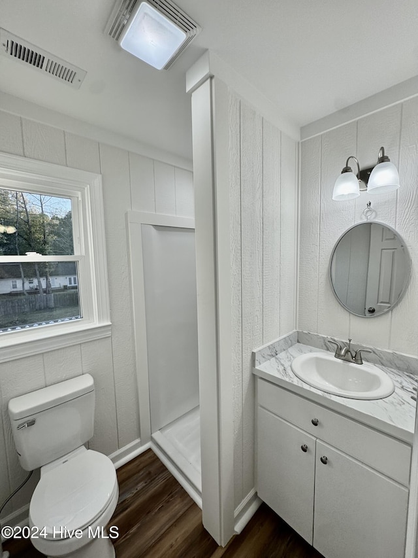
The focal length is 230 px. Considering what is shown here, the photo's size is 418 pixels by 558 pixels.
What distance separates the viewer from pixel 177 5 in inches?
32.1

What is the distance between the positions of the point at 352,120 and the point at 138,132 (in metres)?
1.40

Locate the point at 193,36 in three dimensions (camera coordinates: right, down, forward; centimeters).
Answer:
(-6, -98, 93)

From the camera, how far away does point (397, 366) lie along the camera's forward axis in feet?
4.28

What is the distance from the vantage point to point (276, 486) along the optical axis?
1.32 m

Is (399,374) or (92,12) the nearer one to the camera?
(92,12)

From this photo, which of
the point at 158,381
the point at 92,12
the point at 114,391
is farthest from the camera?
the point at 158,381

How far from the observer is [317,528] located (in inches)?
45.1

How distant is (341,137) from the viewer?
57.8 inches

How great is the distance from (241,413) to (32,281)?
1.50 metres

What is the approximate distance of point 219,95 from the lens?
42.1 inches

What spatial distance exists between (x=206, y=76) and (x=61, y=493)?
2.08 metres

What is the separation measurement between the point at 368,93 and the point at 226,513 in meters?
2.46

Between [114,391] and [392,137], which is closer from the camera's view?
[392,137]

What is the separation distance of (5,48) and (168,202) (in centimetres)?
119

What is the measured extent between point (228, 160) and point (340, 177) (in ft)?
2.32

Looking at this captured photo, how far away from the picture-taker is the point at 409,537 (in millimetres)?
447

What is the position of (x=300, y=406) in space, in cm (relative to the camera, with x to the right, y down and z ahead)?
(47, 66, 119)

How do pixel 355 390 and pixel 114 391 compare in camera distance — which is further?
pixel 114 391

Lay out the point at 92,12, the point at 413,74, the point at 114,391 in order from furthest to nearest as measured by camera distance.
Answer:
the point at 114,391
the point at 413,74
the point at 92,12

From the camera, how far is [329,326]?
62.4 inches

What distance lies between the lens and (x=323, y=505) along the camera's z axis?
3.66ft

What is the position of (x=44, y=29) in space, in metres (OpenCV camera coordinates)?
(-0.64, -0.97, 0.89)
